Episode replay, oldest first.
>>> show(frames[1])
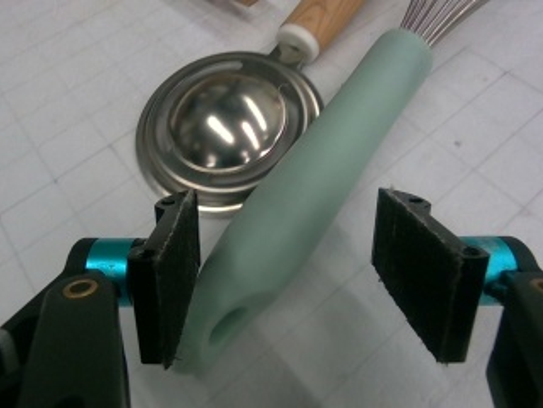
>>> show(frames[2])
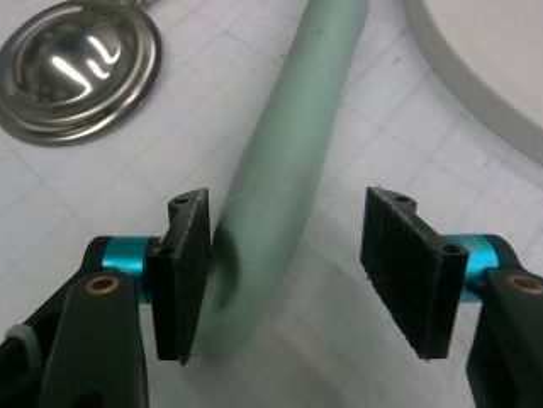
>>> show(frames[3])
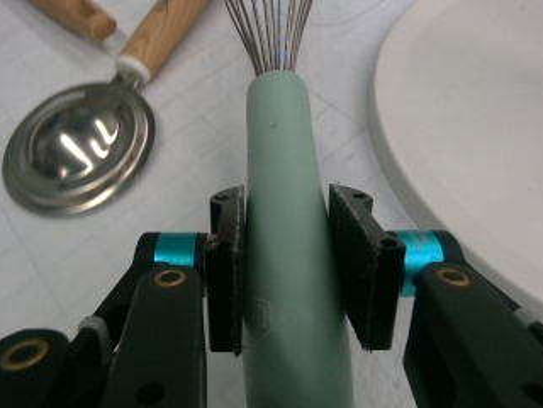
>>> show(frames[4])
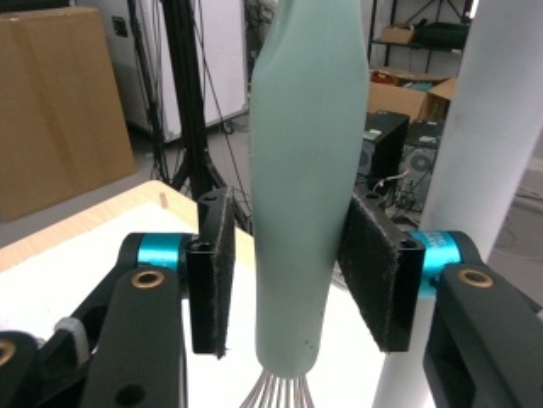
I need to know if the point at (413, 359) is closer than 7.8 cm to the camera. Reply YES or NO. NO
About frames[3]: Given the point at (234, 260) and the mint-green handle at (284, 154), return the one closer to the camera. The point at (234, 260)
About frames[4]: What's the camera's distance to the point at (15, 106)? 159.1 cm
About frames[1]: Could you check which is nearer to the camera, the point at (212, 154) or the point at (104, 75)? The point at (212, 154)
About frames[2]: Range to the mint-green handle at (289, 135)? 10.4 cm
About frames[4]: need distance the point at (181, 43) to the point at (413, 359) 141.3 cm
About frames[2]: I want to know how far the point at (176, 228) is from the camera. 7.6 cm
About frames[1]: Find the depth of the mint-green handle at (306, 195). 10.9 cm
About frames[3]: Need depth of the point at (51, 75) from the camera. 19.6 cm
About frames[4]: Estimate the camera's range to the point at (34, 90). 161.9 cm
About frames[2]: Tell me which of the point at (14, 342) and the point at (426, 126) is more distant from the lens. The point at (426, 126)
